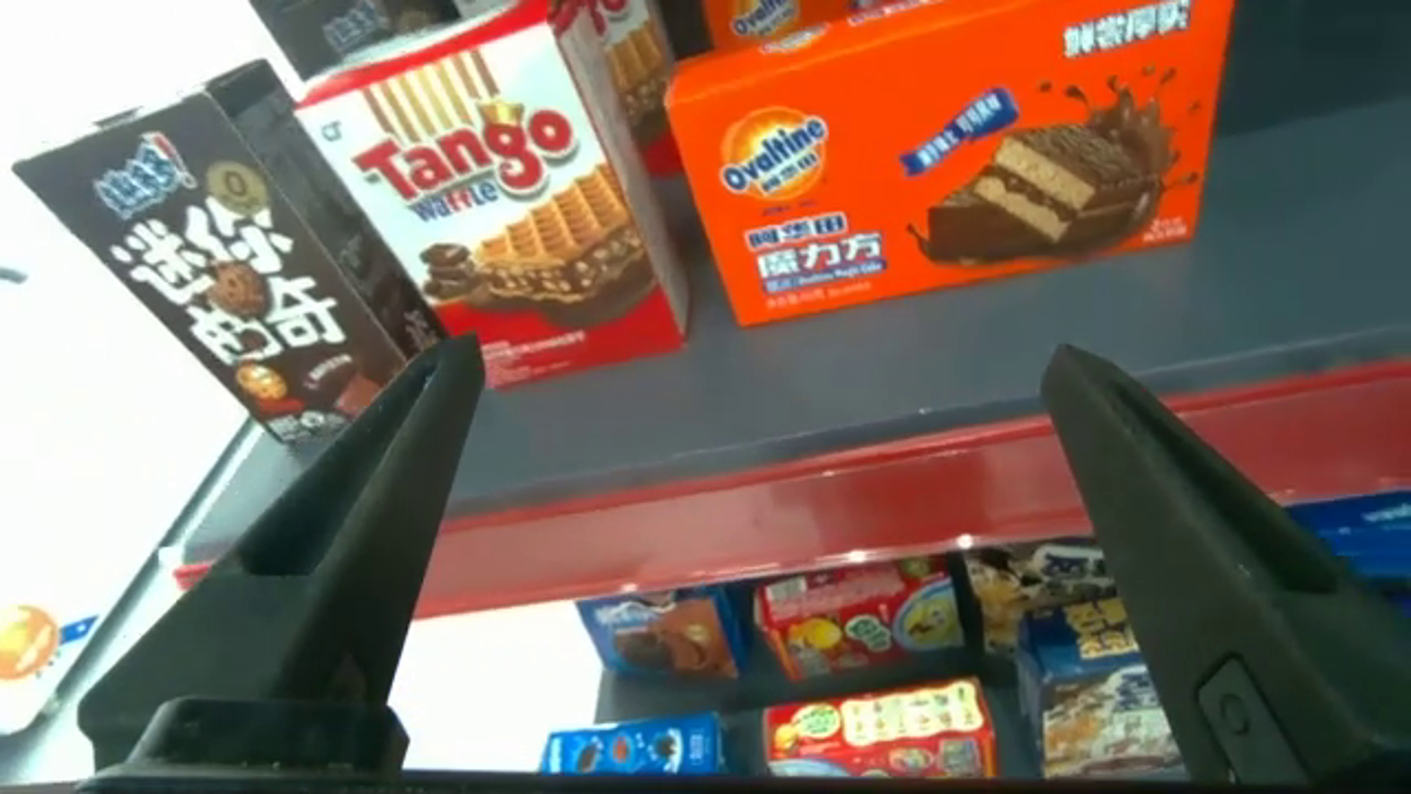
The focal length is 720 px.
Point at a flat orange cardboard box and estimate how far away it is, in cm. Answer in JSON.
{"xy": [949, 166], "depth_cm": 24.6}
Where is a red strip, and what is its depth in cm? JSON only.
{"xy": [730, 519], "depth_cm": 25.2}
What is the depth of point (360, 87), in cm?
23.1
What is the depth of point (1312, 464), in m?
0.213
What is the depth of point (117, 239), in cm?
26.5
